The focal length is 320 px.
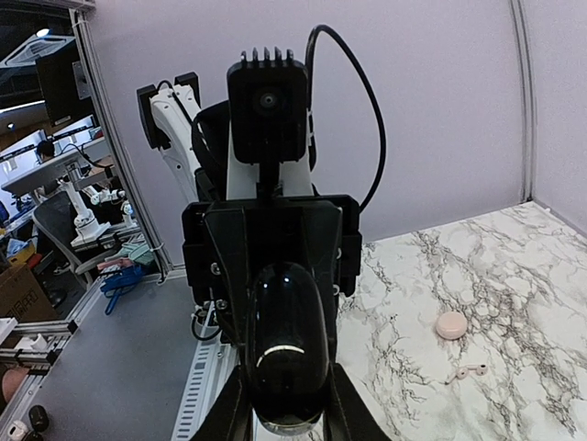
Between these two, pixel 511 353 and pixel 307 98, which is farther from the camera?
pixel 511 353

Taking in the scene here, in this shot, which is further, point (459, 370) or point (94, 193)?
point (94, 193)

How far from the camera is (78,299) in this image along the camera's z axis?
2.435m

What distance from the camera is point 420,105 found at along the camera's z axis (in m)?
0.641

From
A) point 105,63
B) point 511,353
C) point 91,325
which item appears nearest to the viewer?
point 511,353

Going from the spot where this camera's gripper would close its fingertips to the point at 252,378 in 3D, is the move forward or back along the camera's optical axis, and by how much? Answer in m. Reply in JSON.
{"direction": "back", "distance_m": 0.018}

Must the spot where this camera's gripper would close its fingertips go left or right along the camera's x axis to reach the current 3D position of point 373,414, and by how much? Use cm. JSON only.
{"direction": "right", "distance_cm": 10.9}

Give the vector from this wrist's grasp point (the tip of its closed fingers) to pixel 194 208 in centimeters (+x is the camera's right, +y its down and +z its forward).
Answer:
(-5.2, -5.8, 7.9)

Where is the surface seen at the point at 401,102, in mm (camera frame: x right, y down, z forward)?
(256, -257, 639)

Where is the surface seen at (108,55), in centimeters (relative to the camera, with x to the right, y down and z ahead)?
(-40.9, -37.5, 58.5)

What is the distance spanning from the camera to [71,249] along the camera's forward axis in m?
1.189

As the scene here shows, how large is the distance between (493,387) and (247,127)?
1.367ft

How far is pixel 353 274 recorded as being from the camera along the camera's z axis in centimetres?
19.5

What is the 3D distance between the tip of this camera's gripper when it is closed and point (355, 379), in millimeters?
355

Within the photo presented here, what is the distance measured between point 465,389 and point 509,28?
0.795 metres

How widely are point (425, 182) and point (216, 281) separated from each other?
0.665 metres

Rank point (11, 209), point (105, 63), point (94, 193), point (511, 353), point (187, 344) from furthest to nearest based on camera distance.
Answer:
point (11, 209) → point (94, 193) → point (105, 63) → point (187, 344) → point (511, 353)

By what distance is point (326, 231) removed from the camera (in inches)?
5.83

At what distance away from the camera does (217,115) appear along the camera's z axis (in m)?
0.226

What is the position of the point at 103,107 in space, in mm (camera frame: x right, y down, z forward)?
(-429, -260, 628)

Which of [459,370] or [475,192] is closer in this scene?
[459,370]

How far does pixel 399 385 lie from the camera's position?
0.362 meters

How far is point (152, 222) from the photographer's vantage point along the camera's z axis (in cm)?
76.1

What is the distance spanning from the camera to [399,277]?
56.7cm

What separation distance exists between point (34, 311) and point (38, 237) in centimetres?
106.4

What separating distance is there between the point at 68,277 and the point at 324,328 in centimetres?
372.8

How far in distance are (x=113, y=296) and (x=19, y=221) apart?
3.014m
